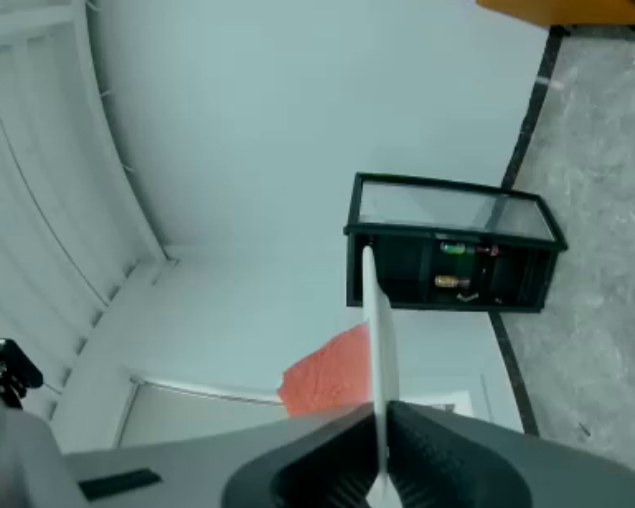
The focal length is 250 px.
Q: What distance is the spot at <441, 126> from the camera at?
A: 117 centimeters
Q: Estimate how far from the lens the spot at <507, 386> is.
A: 98 centimeters
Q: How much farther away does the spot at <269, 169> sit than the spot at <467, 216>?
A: 57 centimeters
